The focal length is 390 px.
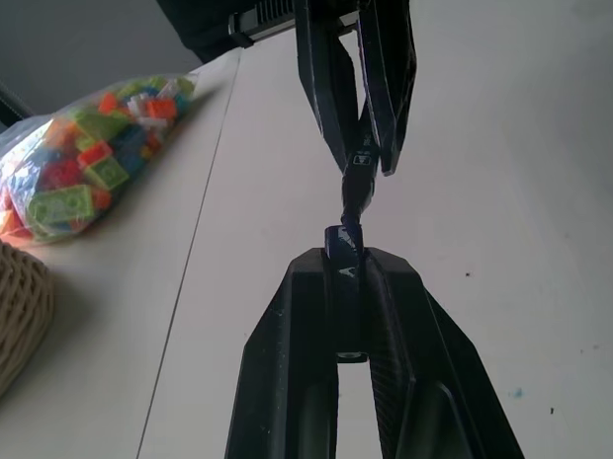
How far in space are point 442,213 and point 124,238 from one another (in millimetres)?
280

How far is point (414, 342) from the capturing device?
0.209 feet

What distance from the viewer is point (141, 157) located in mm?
420

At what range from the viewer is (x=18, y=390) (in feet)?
0.917

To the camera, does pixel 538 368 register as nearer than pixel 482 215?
Yes

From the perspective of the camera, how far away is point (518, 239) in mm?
190

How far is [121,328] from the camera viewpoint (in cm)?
27.7

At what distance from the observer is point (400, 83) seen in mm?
116

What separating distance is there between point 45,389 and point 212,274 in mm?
141

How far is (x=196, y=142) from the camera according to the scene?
41.9 centimetres

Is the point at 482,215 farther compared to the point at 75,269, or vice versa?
the point at 75,269

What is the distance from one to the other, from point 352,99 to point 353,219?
4.5cm

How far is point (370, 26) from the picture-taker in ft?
0.393

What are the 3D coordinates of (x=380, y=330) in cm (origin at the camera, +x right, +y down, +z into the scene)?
(1.4, 1.9, 7.3)

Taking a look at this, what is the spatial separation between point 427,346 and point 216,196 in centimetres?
29.3

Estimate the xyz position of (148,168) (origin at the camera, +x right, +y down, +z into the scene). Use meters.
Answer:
(-0.172, -0.067, 0.426)

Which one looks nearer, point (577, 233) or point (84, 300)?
point (577, 233)

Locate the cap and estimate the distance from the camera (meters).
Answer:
(344,252), 0.094 meters
